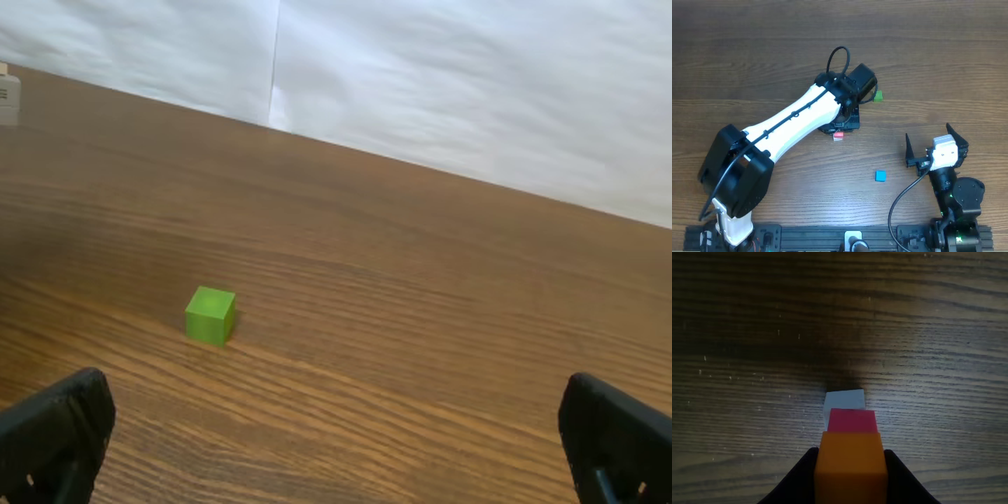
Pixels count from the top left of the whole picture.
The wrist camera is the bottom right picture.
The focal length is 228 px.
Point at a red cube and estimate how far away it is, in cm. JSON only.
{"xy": [853, 421], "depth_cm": 12.2}
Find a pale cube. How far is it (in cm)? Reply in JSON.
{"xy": [843, 399], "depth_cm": 15.1}
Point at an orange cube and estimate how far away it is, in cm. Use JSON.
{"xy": [850, 458], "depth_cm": 8.3}
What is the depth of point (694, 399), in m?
0.160
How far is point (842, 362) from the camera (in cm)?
15.0
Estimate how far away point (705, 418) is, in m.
0.165
